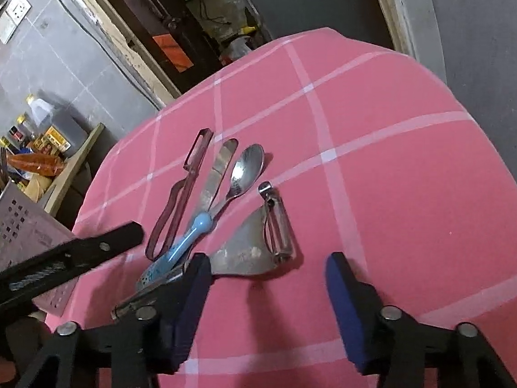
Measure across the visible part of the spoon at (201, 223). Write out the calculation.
Real span ~ 12.4 cm
Edge pixels: (156, 280), (263, 149)
Span in pixels = sqrt((263 - 156)**2 + (280 - 149)**2) = 169 px
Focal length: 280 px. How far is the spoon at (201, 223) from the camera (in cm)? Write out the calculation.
Depth = focal length * real span / span in pixels = 280 * 12.4 / 169 = 20.5 cm
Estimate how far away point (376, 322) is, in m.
0.073
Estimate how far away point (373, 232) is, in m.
0.121
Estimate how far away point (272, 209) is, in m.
0.160
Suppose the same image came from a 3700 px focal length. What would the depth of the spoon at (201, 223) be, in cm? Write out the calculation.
Depth = focal length * real span / span in pixels = 3700 * 12.4 / 169 = 271.5 cm
